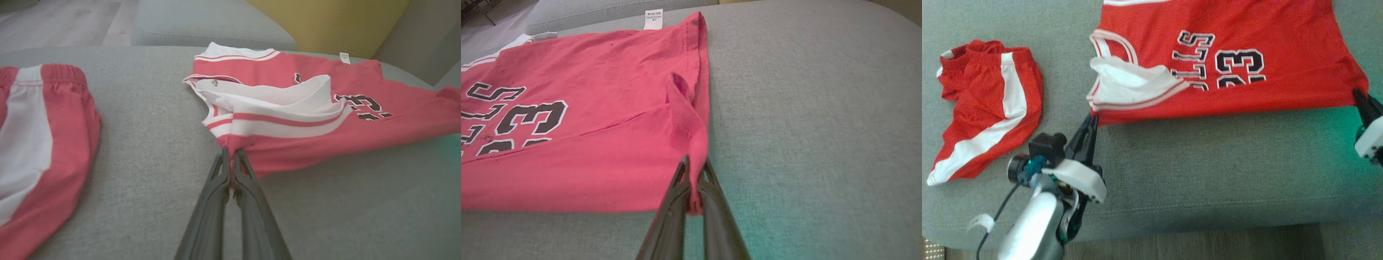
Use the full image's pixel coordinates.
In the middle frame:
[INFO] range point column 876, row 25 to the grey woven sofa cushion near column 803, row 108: 19.0 cm
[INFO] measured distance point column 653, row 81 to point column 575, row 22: 47.0 cm
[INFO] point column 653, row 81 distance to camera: 18.2 cm
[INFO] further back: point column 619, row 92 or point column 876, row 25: point column 876, row 25
